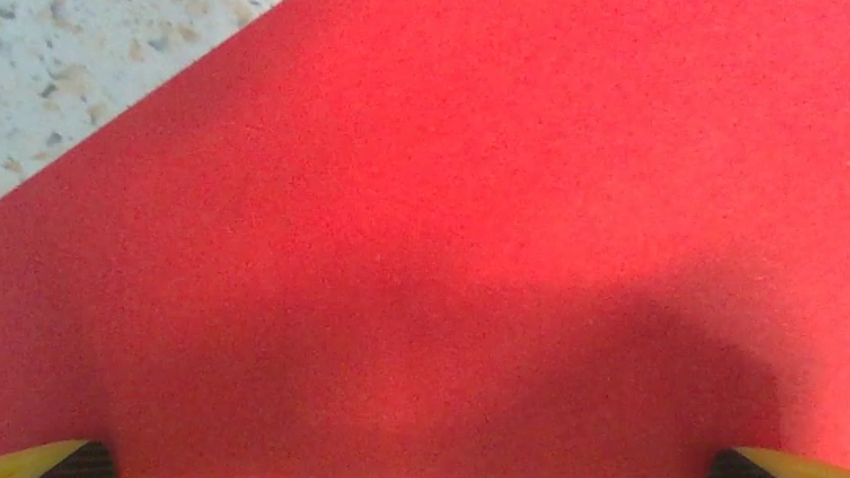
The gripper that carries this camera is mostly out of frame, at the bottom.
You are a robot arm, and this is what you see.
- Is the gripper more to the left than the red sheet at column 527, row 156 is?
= yes
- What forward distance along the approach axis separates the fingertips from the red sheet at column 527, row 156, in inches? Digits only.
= 0.6
